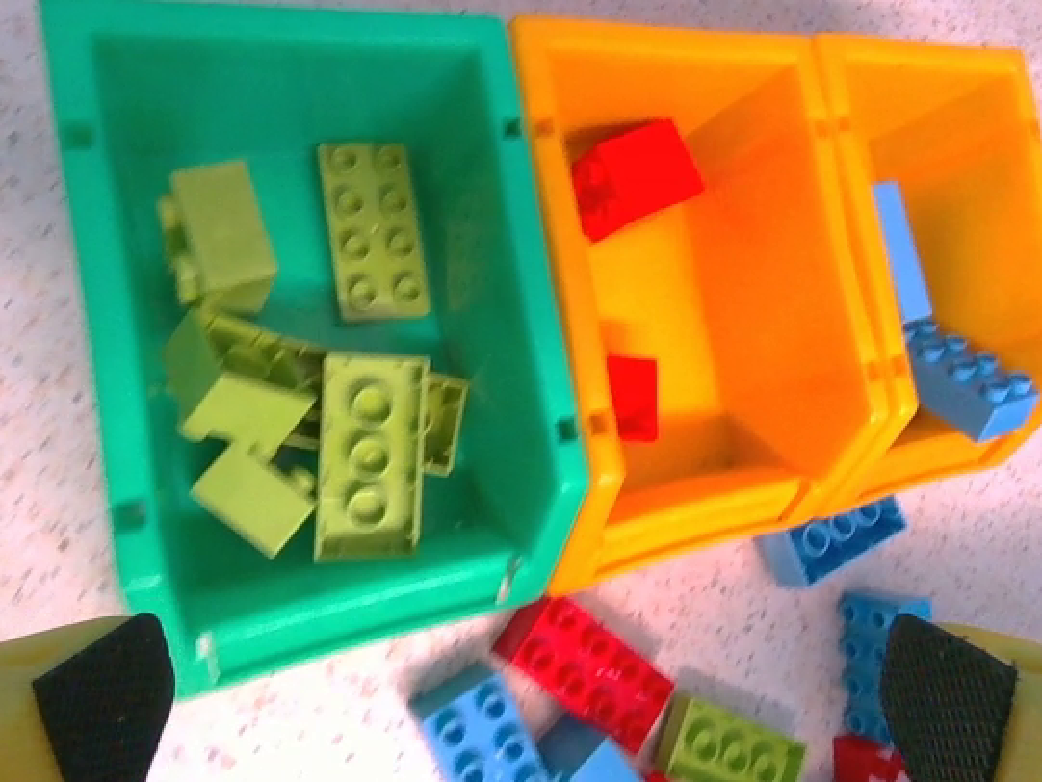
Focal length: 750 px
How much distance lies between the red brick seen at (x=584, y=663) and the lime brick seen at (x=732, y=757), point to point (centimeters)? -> 8.7 cm
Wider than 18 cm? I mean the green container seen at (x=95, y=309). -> no
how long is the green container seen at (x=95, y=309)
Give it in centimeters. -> 18.1 cm
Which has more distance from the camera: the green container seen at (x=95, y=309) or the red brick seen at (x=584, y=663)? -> the red brick
